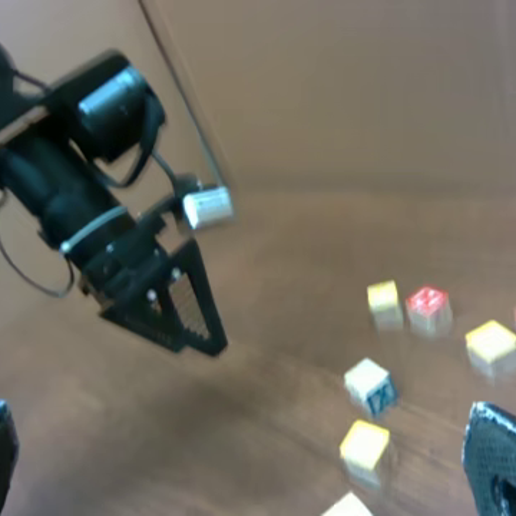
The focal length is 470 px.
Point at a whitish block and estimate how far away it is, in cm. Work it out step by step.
Position in the image: (367, 379)
Endpoints: (354, 366), (387, 407)
Apparent span = sqrt((387 - 354)^2 + (407 - 366)^2) = 53 px
Actual span ≈ 4.4 cm
Distance from the camera = focal length * actual span / apparent span = 470 * 4.4 / 53 = 39.0 cm
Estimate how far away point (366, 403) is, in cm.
39.8
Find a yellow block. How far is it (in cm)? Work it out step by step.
Position in the image: (492, 338)
Endpoints: (472, 350), (511, 331)
Apparent span = sqrt((511 - 472)^2 + (350 - 331)^2) = 43 px
Actual span ≈ 3.7 cm
Distance from the camera = focal length * actual span / apparent span = 470 * 3.7 / 43 = 40.4 cm
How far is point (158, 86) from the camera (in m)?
1.06
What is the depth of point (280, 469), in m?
0.40
